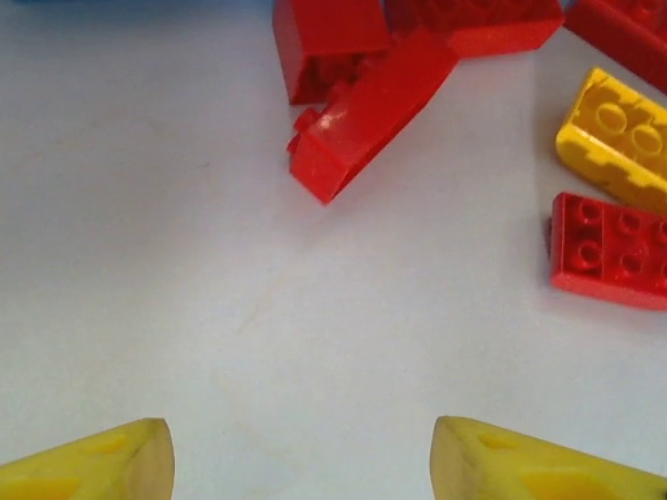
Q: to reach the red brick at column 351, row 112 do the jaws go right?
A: yes
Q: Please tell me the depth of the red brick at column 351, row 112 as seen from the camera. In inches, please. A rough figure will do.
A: 6 inches
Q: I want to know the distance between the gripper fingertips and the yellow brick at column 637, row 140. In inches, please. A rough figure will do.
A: 7 inches
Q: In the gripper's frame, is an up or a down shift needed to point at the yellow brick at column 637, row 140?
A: up
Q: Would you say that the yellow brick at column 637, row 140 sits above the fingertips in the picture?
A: yes
